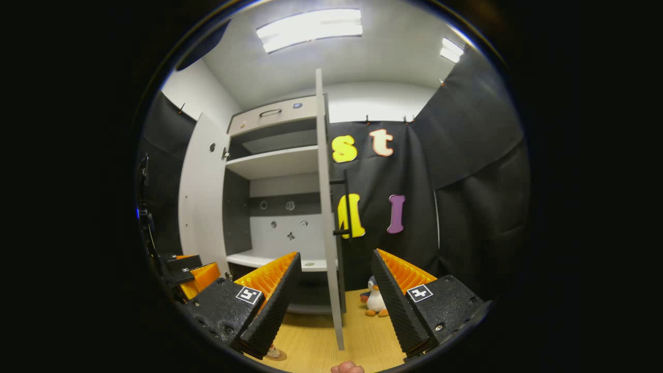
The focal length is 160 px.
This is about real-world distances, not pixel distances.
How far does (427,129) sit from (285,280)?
4.288ft

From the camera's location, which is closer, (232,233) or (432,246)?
(232,233)

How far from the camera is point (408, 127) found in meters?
1.07

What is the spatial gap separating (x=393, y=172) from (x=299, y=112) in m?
0.77

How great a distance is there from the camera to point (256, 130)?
57.1 centimetres

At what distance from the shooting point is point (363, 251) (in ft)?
3.09

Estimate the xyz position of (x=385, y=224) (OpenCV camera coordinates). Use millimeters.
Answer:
(346, 189, 970)

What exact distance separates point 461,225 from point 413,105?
140.2cm

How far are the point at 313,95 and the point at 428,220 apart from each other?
3.678 ft

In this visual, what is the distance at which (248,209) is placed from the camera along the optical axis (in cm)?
75.5

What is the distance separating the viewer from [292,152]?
1.743 ft

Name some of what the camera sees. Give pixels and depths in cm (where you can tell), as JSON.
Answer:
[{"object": "coaster", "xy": [274, 354]}, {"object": "toy penguin", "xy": [374, 299], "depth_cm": 45.9}]

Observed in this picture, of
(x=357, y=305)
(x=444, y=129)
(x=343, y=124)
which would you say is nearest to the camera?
(x=357, y=305)

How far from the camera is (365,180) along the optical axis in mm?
1016

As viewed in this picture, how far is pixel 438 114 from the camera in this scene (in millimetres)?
730

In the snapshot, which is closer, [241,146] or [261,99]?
[241,146]

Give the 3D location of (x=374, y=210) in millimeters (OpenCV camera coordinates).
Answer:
(275, 85, 985)

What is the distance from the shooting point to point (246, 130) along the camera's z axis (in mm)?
552
